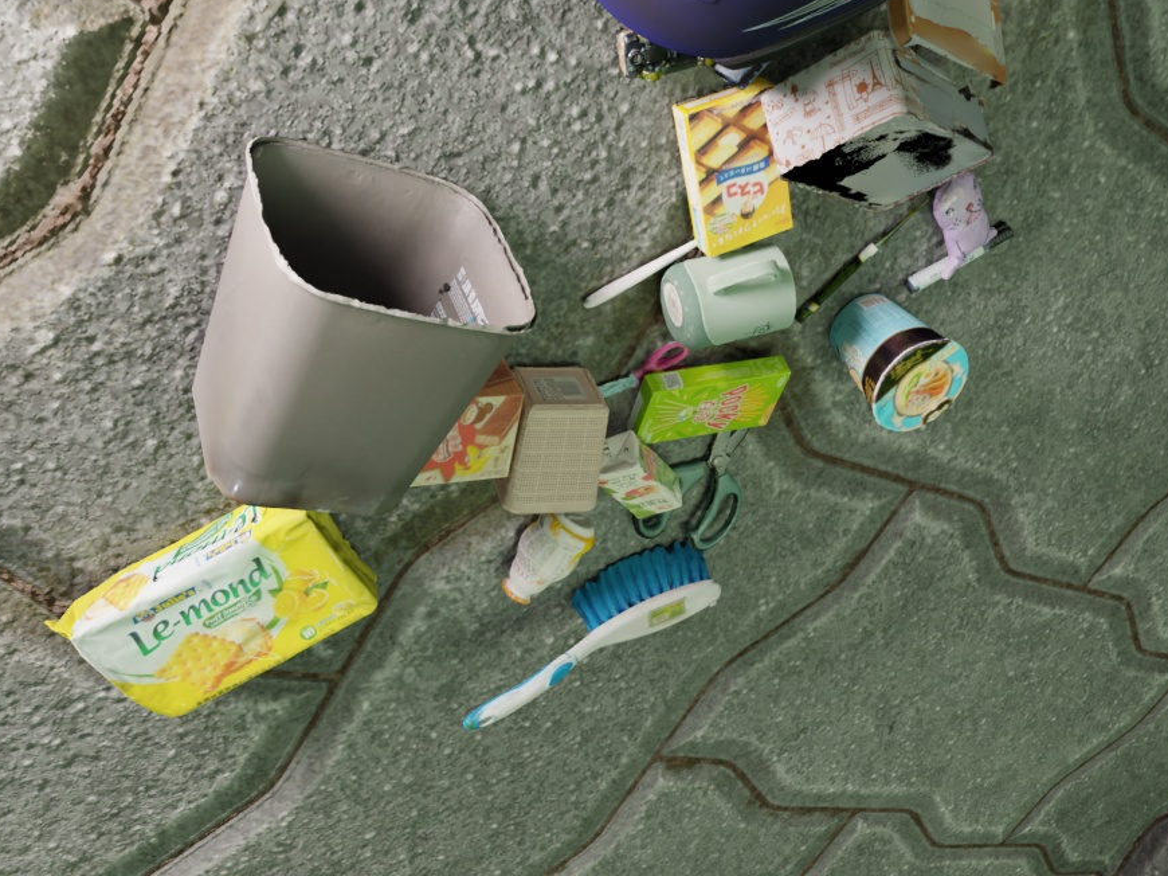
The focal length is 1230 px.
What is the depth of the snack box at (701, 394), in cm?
123.5
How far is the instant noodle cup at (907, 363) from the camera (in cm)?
126.0
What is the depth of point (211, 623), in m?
1.061
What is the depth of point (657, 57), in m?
0.968
